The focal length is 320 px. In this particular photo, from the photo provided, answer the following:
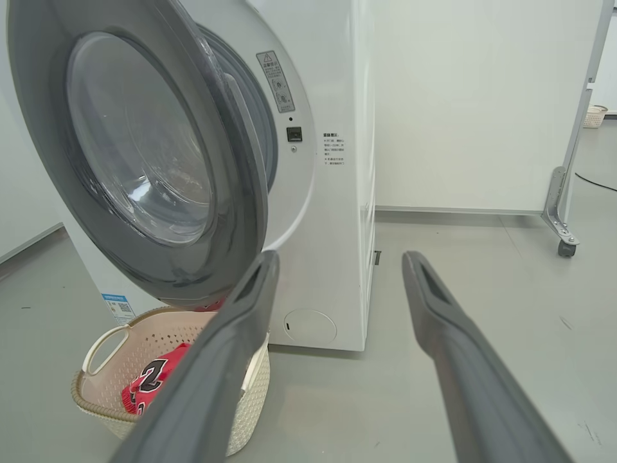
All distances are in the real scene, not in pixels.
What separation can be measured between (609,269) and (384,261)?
2.023ft

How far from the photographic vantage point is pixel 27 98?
0.495 metres

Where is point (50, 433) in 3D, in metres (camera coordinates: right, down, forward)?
(-0.483, 0.376, 0.564)

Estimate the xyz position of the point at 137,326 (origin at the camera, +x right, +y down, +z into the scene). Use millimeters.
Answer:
(-328, 184, 609)

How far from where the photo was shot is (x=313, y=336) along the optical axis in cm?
62.8

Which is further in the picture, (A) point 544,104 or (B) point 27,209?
(B) point 27,209

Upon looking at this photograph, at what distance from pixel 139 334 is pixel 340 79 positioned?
1.878 feet

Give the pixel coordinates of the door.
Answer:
[224, 213]

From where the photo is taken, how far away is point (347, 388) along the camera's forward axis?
1.912ft

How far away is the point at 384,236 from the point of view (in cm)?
109.6

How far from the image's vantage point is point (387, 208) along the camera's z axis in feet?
3.706

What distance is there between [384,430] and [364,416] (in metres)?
0.043

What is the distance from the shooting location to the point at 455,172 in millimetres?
1013

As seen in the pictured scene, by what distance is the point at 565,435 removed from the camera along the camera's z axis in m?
0.442

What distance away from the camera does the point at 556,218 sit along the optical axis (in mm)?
960

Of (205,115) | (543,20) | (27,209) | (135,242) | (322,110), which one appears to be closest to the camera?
(205,115)

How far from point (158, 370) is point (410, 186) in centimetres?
90.3

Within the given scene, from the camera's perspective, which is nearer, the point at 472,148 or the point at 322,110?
the point at 322,110
